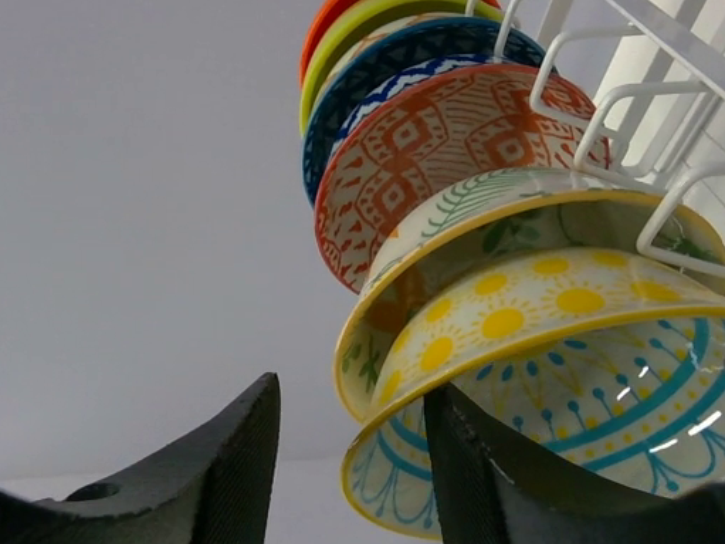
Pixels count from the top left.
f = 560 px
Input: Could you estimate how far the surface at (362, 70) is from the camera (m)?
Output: 0.213 meters
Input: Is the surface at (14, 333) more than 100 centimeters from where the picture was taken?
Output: no
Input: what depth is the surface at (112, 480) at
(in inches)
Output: 3.1 inches
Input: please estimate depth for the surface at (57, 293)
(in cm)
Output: 68.6 centimeters
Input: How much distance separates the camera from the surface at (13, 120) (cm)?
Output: 53.2 centimeters
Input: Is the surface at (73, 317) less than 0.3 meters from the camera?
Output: no
